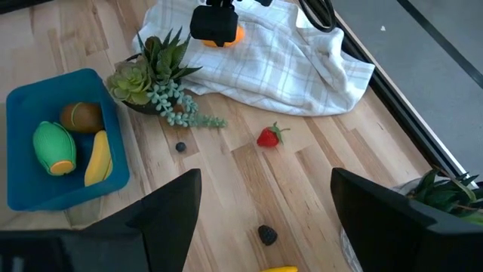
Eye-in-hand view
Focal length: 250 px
Q1. Which one, the green pepper or the tiny dark berry, is closer to the gripper's fingertips?
A1. The tiny dark berry.

Q2. For reaching the yellow banana, does the brown kiwi go up or down in the picture?
A2. Down.

Q3. If the camera-carrying gripper advances 30 cm, do the fingertips travel past the point even with the strawberry @ 268,136? (yes/no)
A3. Yes.

Q4. if the yellow banana stays where it is, does the gripper have to go left to line up with it? (yes/no)
A4. Yes.

Q5. To bring the tiny dark berry to the brown kiwi, should the robot move it toward the left or the right side of the image?
A5. Left.

Q6. The brown kiwi is the destination. Which way should the strawberry @ 268,136 be pushed: left or right?
A6. Left.

